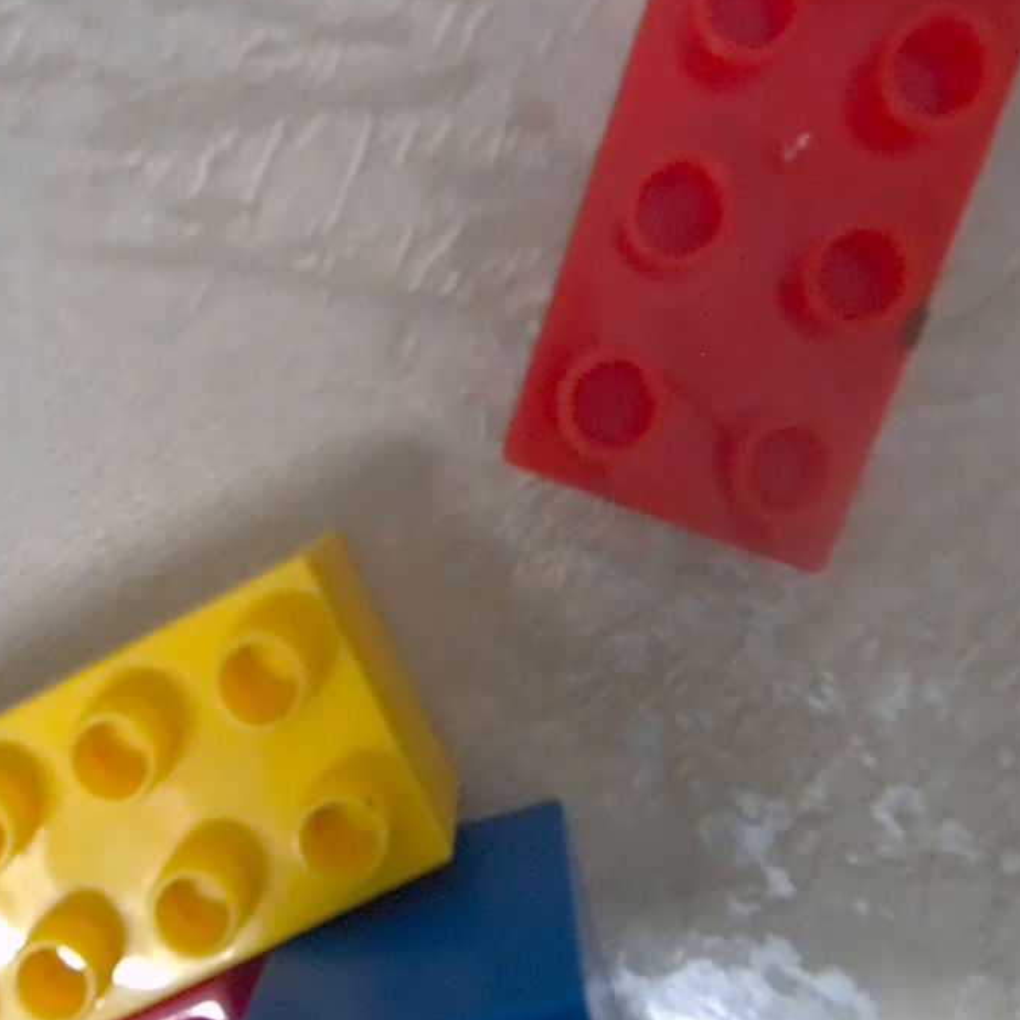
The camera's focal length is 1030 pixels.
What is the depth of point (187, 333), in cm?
11.3
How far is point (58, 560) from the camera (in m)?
0.118
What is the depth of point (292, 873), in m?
0.100
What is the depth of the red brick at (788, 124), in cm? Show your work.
Actual size ~ 3.1 cm
Opposite edges: (628, 65), (972, 193)
Size in the image = sqrt((972 - 628)**2 + (193 - 65)**2) = 367 px
Depth = focal length * actual size / size in the image = 1030 * 3.1 / 367 = 8.7 cm
